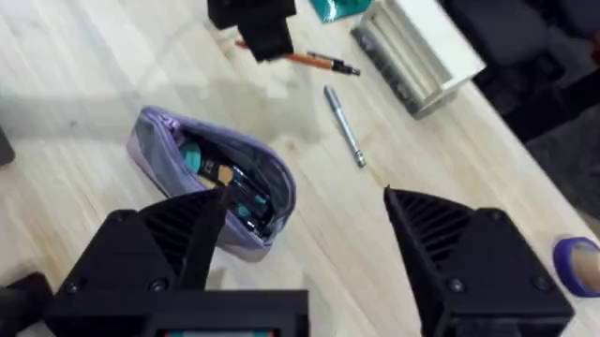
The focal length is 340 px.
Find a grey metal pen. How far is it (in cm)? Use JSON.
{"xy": [330, 94], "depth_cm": 54.8}
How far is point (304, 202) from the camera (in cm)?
47.8
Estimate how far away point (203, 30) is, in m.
0.53
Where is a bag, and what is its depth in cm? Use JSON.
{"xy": [259, 178], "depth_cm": 42.3}
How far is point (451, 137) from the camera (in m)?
0.60
